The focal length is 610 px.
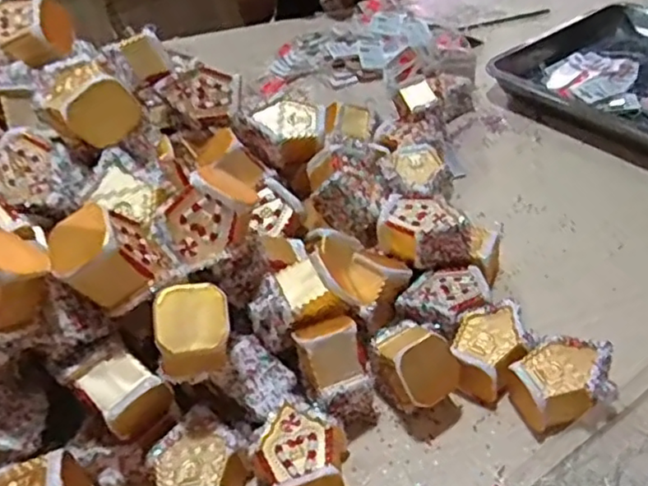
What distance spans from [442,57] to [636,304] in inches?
19.49

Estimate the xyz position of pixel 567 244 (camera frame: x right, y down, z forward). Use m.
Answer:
(0.258, 0.001, 0.616)

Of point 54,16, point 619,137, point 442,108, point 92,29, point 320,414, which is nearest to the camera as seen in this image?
point 320,414

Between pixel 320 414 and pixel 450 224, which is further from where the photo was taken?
pixel 450 224

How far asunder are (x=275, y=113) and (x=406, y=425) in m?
0.33

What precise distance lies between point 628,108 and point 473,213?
28.0 cm

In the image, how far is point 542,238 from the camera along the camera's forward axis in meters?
0.63

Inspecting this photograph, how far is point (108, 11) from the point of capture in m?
1.80

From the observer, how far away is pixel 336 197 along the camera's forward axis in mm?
586

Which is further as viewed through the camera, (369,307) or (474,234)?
(474,234)

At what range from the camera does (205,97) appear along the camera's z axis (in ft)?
2.19

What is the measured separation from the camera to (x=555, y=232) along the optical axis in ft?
2.07

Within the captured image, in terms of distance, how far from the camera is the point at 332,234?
0.58 metres

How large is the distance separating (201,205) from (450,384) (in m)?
0.23

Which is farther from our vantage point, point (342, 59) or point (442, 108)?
point (342, 59)

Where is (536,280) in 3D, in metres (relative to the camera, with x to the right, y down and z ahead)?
(0.215, 0.037, 0.594)

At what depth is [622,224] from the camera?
61.5 centimetres

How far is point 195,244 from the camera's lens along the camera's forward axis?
0.50 meters

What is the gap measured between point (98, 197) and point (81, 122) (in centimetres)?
6.1

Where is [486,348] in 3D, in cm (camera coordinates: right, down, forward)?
(13.3, 8.6, 48.4)

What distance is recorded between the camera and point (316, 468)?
43.4 cm

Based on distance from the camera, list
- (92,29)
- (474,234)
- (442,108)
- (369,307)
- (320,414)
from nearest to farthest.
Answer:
(320,414) < (369,307) < (474,234) < (442,108) < (92,29)

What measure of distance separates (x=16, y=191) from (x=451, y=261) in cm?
35.6
